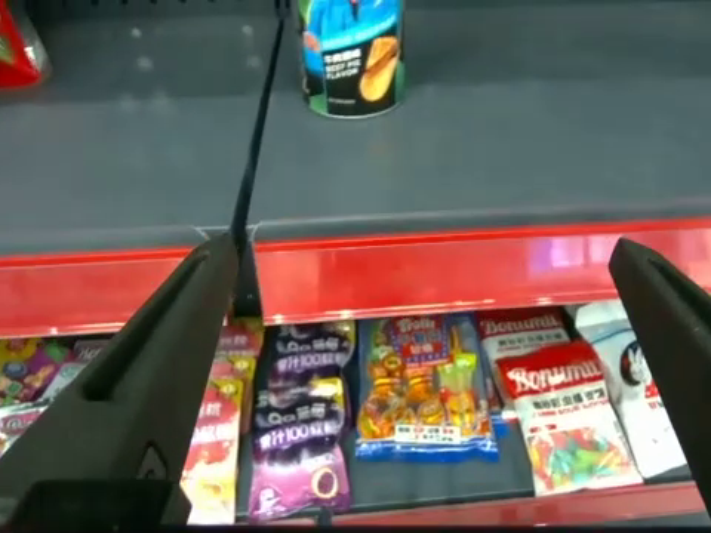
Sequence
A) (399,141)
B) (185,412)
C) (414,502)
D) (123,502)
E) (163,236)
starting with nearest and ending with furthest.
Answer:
(123,502)
(185,412)
(163,236)
(399,141)
(414,502)

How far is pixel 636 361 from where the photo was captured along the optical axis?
566mm

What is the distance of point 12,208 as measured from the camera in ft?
0.82

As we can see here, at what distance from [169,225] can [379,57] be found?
14.5 cm

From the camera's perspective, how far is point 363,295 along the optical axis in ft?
0.76

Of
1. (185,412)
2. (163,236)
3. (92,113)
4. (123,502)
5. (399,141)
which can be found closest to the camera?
(123,502)

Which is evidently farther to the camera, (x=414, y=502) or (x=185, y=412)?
(x=414, y=502)

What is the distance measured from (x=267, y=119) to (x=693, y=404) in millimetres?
269

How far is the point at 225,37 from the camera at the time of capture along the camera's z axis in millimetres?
389

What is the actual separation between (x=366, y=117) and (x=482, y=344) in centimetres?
42.4

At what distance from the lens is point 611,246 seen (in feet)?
0.73

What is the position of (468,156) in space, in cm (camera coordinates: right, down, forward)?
(6.1, -5.9, 26.0)

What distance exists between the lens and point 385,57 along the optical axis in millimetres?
276

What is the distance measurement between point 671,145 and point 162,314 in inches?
10.97

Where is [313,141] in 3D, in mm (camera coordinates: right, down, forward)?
(-23, -70, 280)

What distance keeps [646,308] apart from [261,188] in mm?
189

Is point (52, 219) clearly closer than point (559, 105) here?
Yes

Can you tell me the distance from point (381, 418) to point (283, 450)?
4.51 inches

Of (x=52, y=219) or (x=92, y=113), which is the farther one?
(x=92, y=113)

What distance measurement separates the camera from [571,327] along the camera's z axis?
627 mm

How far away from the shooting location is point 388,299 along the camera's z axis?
232mm

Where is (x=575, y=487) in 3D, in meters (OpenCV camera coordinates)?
(0.241, 0.243, 0.512)

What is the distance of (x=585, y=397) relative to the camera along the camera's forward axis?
54.3 centimetres
